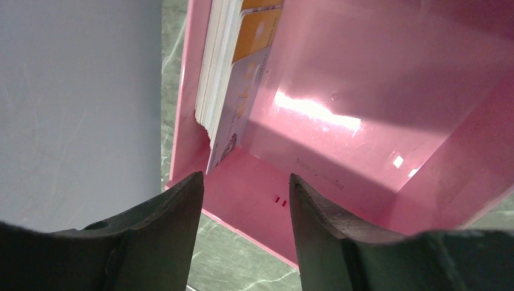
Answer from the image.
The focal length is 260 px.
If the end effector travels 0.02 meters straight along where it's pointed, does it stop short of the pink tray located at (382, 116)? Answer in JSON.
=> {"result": true}
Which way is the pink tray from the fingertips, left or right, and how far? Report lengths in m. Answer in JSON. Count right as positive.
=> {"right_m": 0.088}
